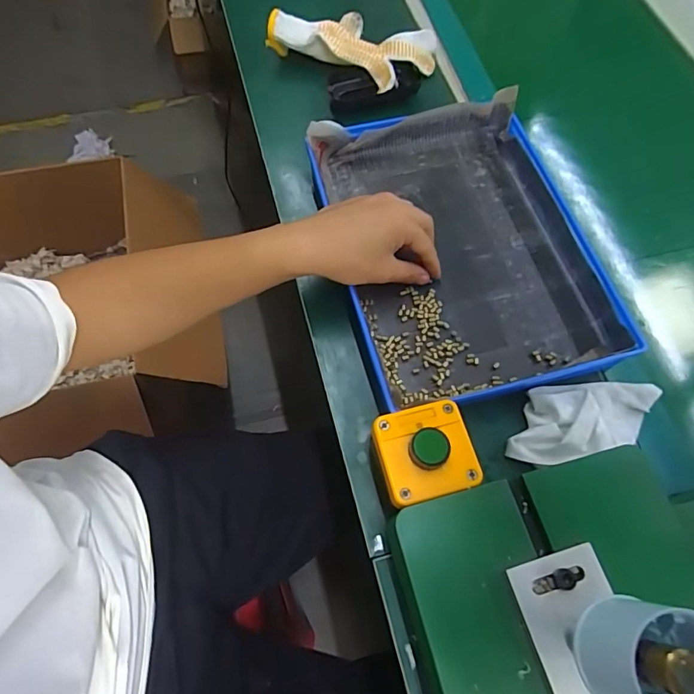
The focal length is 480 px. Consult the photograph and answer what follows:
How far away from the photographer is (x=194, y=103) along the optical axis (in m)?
1.69

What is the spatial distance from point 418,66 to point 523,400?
0.43 m

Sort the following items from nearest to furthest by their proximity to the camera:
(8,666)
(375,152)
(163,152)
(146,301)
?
1. (8,666)
2. (146,301)
3. (375,152)
4. (163,152)

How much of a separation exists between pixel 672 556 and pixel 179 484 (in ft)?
1.47

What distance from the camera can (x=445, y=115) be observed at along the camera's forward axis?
1.739 feet

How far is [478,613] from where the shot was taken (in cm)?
30.4

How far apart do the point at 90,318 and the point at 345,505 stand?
1.173 ft

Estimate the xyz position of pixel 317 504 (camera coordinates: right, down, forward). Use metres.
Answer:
(-0.035, 0.188, 0.570)

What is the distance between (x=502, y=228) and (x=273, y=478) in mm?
380

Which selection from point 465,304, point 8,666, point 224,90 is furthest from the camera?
point 224,90

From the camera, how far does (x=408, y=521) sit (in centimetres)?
32.8

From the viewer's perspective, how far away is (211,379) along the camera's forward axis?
95.0 centimetres

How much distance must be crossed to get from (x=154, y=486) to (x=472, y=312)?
380 mm

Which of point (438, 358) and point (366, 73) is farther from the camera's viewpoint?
point (366, 73)

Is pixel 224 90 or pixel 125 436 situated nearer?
pixel 125 436

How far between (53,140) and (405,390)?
1.83 meters

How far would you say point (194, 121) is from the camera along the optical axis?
5.239ft

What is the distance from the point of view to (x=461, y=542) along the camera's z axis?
31.9 cm

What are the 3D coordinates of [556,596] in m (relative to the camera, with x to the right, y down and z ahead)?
(0.132, 0.157, 0.300)

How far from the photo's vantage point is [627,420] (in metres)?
0.43

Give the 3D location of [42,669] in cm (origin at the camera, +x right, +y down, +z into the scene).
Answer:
(-20.1, 21.3, 31.5)

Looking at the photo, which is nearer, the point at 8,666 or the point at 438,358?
the point at 8,666

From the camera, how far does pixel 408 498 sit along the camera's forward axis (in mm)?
336
